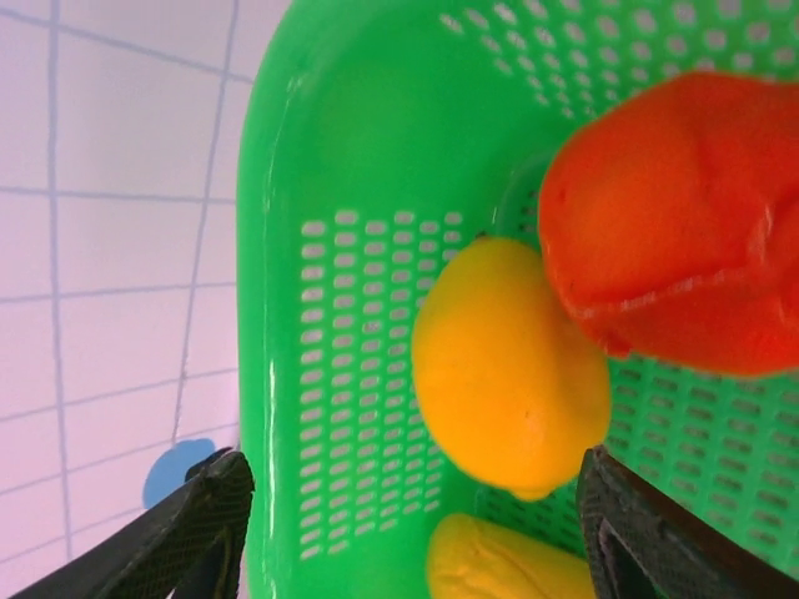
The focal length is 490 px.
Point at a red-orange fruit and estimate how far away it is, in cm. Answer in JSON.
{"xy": [681, 238], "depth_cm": 9.5}
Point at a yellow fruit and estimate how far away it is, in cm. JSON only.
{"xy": [506, 376], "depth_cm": 13.6}
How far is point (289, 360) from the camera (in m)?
0.166
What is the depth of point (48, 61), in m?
0.211
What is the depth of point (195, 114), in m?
0.266
